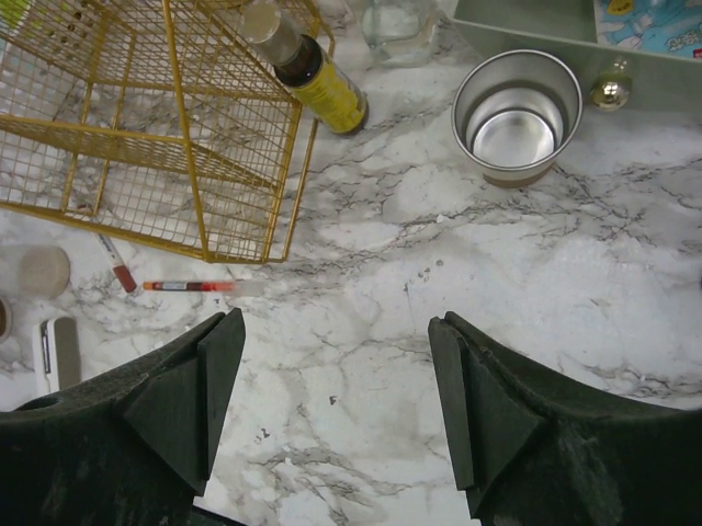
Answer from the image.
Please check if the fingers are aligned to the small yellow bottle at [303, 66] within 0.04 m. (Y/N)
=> Y
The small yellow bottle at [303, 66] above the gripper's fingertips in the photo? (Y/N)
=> Y.
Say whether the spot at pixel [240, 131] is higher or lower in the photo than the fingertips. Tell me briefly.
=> The spot at pixel [240, 131] is higher in the photo.
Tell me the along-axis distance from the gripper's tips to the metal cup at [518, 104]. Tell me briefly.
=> 0.231 m forward.
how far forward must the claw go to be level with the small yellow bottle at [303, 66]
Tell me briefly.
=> It's 0.204 m.
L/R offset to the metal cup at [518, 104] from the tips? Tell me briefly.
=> My estimate is 0.136 m right.
